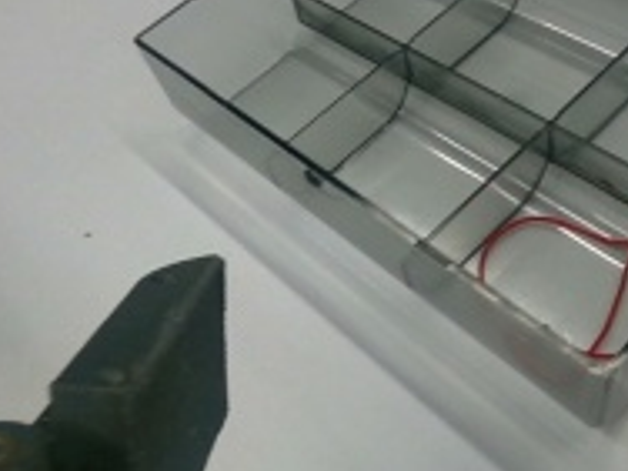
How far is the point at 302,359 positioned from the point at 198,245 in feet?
0.19

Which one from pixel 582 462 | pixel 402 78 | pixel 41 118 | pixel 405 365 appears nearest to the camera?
pixel 582 462

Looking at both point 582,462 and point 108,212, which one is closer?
point 582,462

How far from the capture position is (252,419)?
20.2cm

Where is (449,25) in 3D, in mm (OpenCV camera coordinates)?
(47, -72, 248)

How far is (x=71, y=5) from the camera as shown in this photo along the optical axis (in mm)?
348

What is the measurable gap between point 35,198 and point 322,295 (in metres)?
0.12

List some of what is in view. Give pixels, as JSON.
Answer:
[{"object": "red rubber band", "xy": [569, 278]}]

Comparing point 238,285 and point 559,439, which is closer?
point 559,439

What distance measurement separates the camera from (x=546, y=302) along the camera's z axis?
197mm

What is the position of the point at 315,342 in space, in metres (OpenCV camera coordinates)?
(0.001, 0.031, 0.211)

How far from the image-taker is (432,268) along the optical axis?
0.565ft

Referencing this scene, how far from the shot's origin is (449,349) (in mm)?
198

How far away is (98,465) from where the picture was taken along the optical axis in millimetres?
67

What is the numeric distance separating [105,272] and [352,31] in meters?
0.12

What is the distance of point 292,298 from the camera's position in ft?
0.73

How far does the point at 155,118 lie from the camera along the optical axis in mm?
286

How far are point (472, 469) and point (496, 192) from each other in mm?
76
